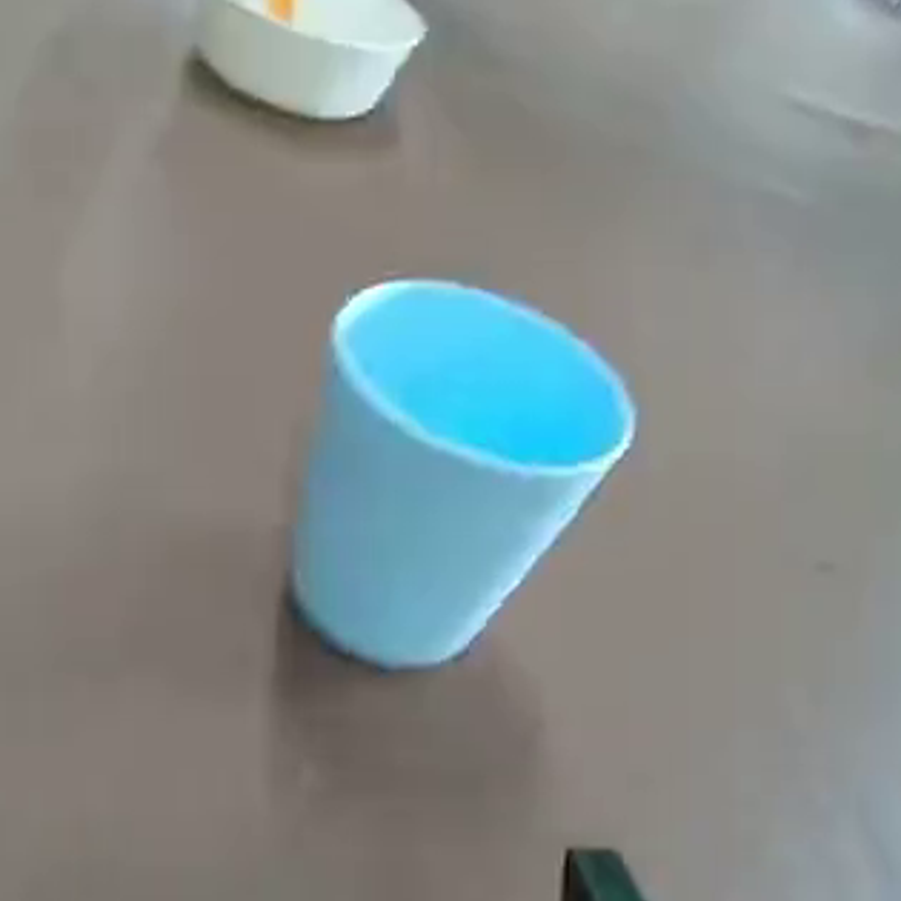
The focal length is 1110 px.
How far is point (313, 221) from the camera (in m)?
0.485
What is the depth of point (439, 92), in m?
0.644
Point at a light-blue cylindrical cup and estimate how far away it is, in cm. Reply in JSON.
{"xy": [433, 519], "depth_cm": 26.0}
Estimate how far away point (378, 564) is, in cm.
27.6
